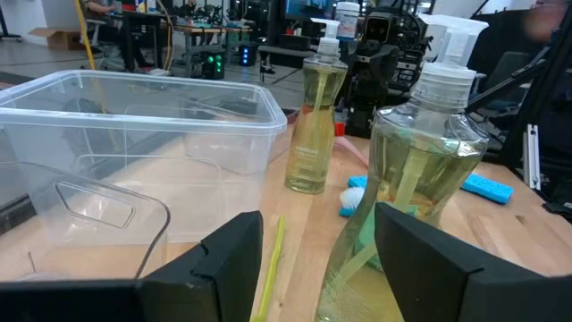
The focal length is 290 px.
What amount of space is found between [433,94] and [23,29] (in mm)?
7042

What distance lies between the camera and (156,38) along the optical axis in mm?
4371

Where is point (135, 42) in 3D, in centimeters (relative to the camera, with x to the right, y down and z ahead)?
(-228.9, -181.6, 429.4)

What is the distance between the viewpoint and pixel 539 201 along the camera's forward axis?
1.761 ft

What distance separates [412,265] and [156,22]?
5.068 m

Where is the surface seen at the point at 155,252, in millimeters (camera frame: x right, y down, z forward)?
(-139, 94, 303)

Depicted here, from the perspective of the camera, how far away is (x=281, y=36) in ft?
3.824

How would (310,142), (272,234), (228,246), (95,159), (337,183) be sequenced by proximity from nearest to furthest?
(228,246) < (95,159) < (272,234) < (310,142) < (337,183)

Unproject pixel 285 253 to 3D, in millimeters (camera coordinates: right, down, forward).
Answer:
(-3, 102, 330)

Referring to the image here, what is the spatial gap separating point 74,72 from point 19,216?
0.175m

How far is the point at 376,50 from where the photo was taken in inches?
21.00

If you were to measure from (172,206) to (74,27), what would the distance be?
20.471 ft

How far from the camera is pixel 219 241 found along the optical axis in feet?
0.247

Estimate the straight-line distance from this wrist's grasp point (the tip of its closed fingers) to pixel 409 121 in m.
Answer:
0.084

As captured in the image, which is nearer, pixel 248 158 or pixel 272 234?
pixel 248 158

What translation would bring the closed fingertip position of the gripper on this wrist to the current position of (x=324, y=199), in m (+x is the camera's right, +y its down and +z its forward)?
(0.046, 0.036, 0.335)

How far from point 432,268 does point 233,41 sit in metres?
5.888

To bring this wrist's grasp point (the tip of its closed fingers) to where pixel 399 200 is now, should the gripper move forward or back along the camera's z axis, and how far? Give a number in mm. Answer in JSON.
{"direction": "forward", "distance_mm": 56}

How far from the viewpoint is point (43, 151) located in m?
0.253

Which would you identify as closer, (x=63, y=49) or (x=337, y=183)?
(x=337, y=183)

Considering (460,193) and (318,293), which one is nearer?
(318,293)

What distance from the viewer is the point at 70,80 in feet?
1.106

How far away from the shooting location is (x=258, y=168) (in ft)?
0.944

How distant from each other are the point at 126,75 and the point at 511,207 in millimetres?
647

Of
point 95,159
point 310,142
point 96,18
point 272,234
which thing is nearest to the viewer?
point 95,159

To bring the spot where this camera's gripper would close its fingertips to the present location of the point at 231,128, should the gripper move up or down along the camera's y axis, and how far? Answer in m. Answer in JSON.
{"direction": "up", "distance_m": 0.049}

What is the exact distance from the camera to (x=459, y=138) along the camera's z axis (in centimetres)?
14.9
